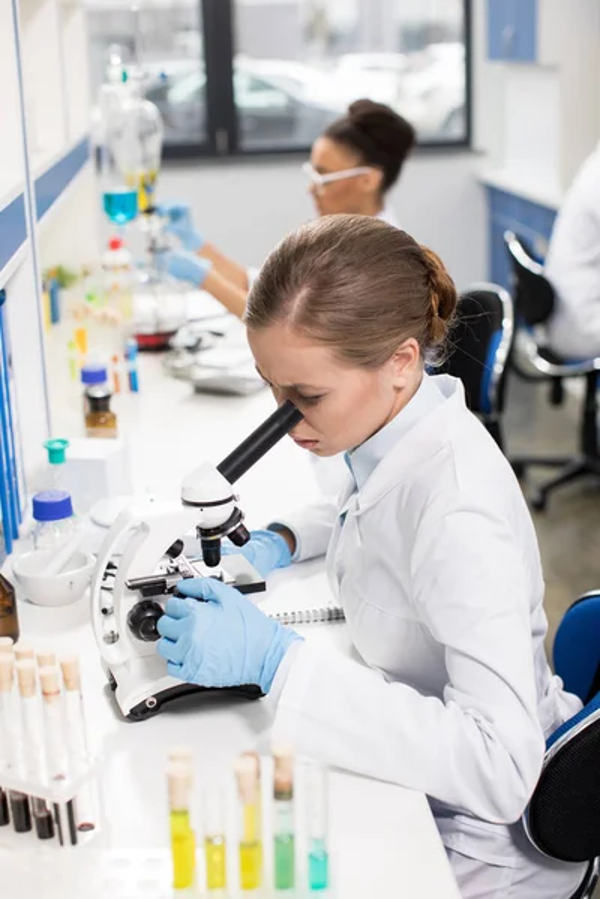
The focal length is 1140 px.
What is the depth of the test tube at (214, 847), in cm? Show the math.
Endpoints: (213, 786), (216, 894)
Physical span ~ 8.8 cm
Apparent span = sqrt((216 - 213)**2 + (894 - 786)**2) = 108 px
Depth = focal length * physical span / apparent span = 1140 * 8.8 / 108 = 92.9 cm
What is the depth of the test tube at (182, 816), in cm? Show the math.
Endpoints: (178, 760), (185, 889)
Physical span ~ 10.3 cm
Apparent span = sqrt((185 - 178)**2 + (889 - 760)**2) = 129 px
Depth = focal length * physical span / apparent span = 1140 * 10.3 / 129 = 91.0 cm
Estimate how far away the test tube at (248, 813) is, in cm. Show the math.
Endpoints: (246, 754), (252, 890)
Physical span ~ 11.0 cm
Apparent span = sqrt((252 - 246)**2 + (890 - 754)**2) = 136 px
Depth = focal length * physical span / apparent span = 1140 * 11.0 / 136 = 92.2 cm
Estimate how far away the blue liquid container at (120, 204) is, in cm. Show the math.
Endpoints: (120, 189), (120, 225)
Physical span ~ 8.7 cm
Apparent span = 225 - 189 = 36 px
Depth = focal length * physical span / apparent span = 1140 * 8.7 / 36 = 275.5 cm
